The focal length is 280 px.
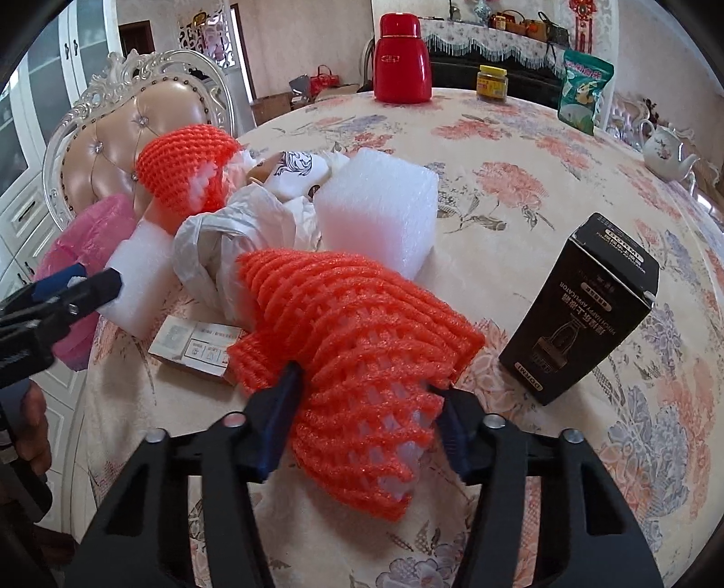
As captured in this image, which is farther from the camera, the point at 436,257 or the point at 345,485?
the point at 436,257

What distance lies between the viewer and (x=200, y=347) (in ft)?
0.44

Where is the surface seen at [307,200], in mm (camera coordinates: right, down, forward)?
(-44, -76, 202)

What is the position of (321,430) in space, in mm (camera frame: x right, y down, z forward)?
(-15, 45, 88)

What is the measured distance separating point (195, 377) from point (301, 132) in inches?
16.82

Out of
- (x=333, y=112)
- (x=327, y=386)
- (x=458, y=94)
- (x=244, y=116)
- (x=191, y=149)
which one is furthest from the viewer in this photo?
(x=244, y=116)

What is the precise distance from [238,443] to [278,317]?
0.161 ft

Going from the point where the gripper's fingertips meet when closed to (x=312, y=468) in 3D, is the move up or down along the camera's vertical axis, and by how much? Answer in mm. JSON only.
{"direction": "down", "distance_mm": 25}

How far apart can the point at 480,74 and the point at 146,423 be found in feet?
2.99

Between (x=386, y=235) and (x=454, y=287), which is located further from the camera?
(x=454, y=287)

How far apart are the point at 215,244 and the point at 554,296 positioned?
156mm

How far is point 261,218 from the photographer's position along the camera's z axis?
13.3cm

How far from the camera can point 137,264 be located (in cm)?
14.8

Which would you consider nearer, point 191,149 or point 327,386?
point 327,386

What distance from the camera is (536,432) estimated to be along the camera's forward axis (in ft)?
0.35

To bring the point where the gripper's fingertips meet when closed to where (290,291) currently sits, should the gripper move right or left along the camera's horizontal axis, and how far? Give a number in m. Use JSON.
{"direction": "left", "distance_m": 0.028}

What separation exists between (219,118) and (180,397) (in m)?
0.61

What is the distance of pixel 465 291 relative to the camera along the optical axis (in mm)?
169

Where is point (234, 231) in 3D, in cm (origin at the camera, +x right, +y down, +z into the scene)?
(-6.5, -3.4, 12.6)

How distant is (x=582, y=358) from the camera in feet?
0.28

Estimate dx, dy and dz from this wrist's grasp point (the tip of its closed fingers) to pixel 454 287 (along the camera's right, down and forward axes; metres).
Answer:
(0.057, -0.043, 0.042)

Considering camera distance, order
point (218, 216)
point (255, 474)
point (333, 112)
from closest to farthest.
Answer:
point (255, 474), point (218, 216), point (333, 112)

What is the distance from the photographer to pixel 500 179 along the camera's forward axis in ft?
0.87

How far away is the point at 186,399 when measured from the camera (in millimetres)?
132

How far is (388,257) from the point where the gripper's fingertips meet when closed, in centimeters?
5.9

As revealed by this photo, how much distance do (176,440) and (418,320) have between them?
0.302 ft

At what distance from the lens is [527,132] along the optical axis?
396 mm
